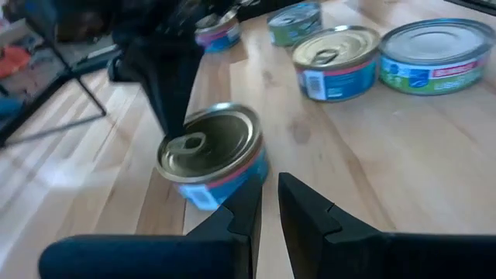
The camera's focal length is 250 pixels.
[request] How far to go forward till I'm level with the green-and-white label near (417, 80) in centimeters? Roughly is fine. Don't use digits.
[reply] thirteen centimetres
[request] Give the lateral move that would center the gripper on the green-labelled tuna tin near (435, 49). Use centimeters. Roughly is fine. Don't use digits.
[reply] right fifteen centimetres
[request] Distance from the jaw tips to the green-labelled tuna tin near (435, 49) along the approach axis in centimeters? Roughly is fine. Don't use digits.
[reply] fourteen centimetres
[request] I need to center on the gold-lidded tin near (335, 54). Shift left or right?
[reply] right
[request] Which vertical way does the arm shift, in its camera's picture, to aim straight at the gold-lidded tin near (335, 54)?
[reply] up
[request] Shift needed to aim at the blue-labelled can near (218, 34), excluding any forward motion in centimeters? Roughly is fine. Don't use digits.
[reply] left seven centimetres, up eight centimetres
[request] Gripper-to-green-and-white label near (417, 80) alignment offset, please. Use centimeters. Roughly is fine. Don't use digits.
[reply] right thirteen centimetres, up three centimetres
[request] Forward distance along the tool axis, fingertips to the blue-labelled can near (218, 34) in centimeters? Roughly is fine. Don't use digits.
[reply] thirty-seven centimetres
